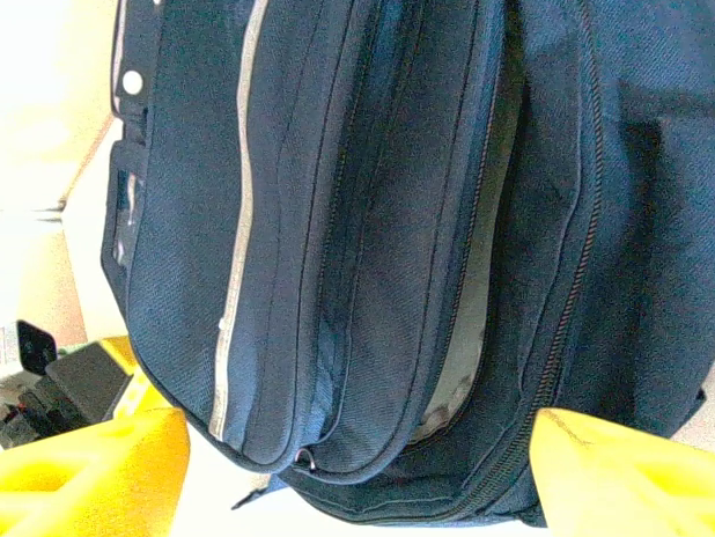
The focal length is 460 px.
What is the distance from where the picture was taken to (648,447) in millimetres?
74

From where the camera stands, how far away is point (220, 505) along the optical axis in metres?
0.450

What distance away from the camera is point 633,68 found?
5.03 inches

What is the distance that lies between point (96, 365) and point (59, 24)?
0.368 meters

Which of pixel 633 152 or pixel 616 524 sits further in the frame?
pixel 633 152

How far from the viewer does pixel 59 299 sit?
73.5 centimetres

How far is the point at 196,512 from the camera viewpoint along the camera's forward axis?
0.488m

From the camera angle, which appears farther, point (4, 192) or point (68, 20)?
point (4, 192)

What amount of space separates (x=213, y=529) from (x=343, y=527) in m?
0.209

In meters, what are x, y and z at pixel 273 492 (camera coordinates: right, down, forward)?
(-0.071, 0.191, 0.384)

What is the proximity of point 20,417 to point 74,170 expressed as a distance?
53.5cm

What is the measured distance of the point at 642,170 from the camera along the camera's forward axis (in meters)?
0.134

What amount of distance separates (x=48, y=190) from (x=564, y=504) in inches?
33.07

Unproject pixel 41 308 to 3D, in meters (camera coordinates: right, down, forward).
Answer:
(-0.505, 0.064, 0.715)

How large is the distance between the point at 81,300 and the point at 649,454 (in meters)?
0.805

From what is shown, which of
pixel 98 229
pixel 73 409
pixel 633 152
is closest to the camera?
pixel 633 152

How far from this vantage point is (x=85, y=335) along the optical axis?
2.429 ft

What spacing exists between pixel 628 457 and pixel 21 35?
58.9 centimetres

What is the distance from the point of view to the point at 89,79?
52.2cm

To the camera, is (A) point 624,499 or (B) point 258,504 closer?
(A) point 624,499

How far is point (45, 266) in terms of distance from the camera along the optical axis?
29.05 inches

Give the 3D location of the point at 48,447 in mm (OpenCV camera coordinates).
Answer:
(-50, 29, 73)

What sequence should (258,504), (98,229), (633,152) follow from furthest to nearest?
(98,229)
(258,504)
(633,152)
